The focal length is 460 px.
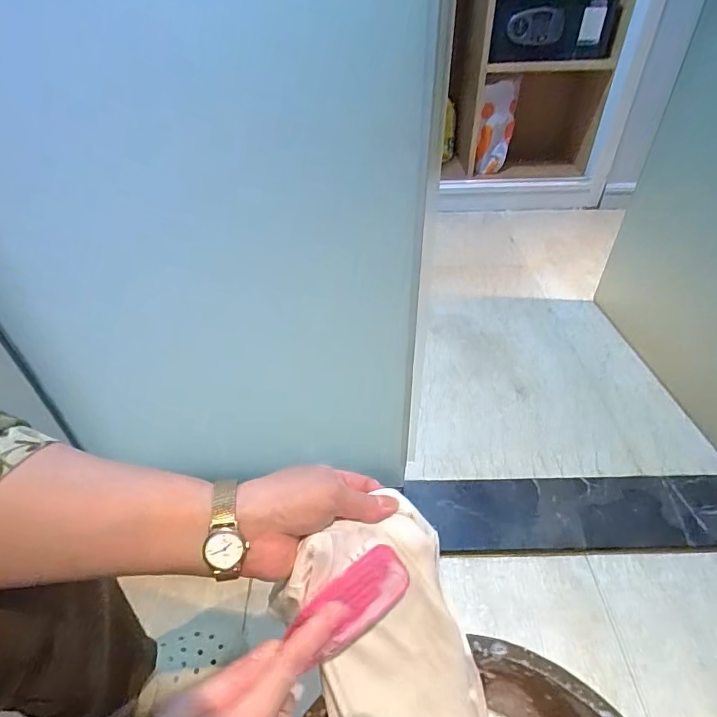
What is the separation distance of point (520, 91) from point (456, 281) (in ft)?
2.181

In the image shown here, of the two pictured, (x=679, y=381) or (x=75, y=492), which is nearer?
(x=75, y=492)

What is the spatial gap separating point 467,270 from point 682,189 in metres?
0.577

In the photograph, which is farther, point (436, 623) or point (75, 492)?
point (436, 623)

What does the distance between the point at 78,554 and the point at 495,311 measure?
120.3 centimetres

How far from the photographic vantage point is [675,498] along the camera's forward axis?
34.11 inches

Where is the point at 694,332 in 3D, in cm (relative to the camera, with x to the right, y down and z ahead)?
(97.8, -7.7, 134.6)

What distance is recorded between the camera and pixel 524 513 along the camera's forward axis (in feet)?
2.835

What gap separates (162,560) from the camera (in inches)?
11.11

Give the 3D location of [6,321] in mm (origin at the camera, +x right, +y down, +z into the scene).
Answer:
(-443, -47, 583)

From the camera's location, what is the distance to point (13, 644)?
0.315 m

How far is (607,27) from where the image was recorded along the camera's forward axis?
1.684m

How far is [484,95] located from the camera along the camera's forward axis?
155.6 cm

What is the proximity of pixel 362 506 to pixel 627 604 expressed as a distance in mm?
666

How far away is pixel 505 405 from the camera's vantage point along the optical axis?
3.482 ft

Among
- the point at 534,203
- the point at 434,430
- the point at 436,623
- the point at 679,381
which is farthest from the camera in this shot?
the point at 534,203

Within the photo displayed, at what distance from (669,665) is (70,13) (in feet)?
3.361

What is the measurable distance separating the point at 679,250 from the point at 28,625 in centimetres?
154.4

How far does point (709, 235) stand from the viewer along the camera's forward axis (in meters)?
1.210

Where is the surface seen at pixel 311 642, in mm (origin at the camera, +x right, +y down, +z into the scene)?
(-30, 177, 288)

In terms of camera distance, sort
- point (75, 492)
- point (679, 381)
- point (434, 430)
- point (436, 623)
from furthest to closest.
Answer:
point (679, 381)
point (434, 430)
point (436, 623)
point (75, 492)

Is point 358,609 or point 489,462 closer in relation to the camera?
point 358,609

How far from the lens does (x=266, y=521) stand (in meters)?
0.295
